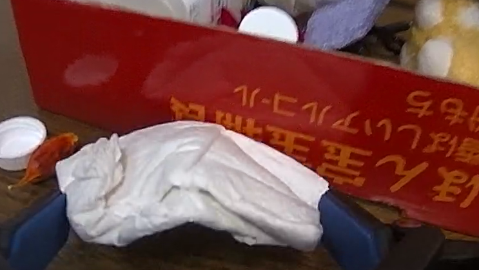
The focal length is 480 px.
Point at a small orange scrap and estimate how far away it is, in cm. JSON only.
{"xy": [41, 155], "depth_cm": 20.4}
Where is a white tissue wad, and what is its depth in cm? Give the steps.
Position in the image: (156, 178)
Edges: (58, 181), (327, 187)
Size in the image = sqrt((327 - 58)**2 + (187 - 181)**2) = 269 px
Real size ~ 8.0 cm
Distance = focal length * real size / size in the image = 480 * 8.0 / 269 = 14.3 cm
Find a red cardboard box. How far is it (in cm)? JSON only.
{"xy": [464, 158], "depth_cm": 15.1}
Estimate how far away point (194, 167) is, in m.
0.136
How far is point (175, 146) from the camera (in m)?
0.144
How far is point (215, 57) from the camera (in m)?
0.177
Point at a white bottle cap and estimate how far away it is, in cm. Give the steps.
Position in the image: (263, 18)
Edges: (244, 17), (297, 28)
Size in the image = sqrt((297 - 244)**2 + (28 - 17)**2) = 54 px
Real size ~ 2.6 cm
Distance = focal length * real size / size in the image = 480 * 2.6 / 54 = 23.1 cm
